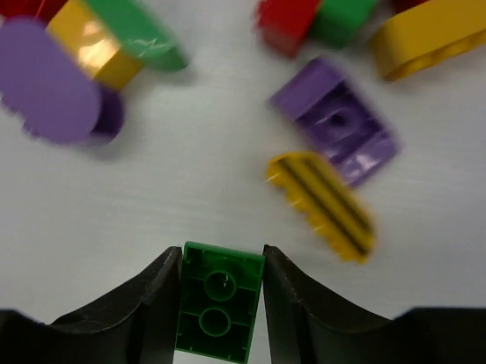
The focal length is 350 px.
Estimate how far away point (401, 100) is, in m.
0.168
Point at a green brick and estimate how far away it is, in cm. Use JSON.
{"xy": [221, 278], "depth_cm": 13.2}
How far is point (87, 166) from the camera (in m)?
0.187
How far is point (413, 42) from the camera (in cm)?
13.8
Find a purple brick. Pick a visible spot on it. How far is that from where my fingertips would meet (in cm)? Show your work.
Where the fingertips would meet: pixel (221, 254), depth ≈ 14.9 cm
Purple brick: pixel (319, 101), depth ≈ 15.3 cm
Ahead = object depth - fingertip depth = 15.3 - 14.9 = 0.4 cm
Right of the fingertips ≈ 4.3 cm
Down from the fingertips ≈ -6.7 cm
Total distance = √(ahead² + right² + down²) = √(0.4² + 4.3² + (-6.7)²) = 8.0 cm
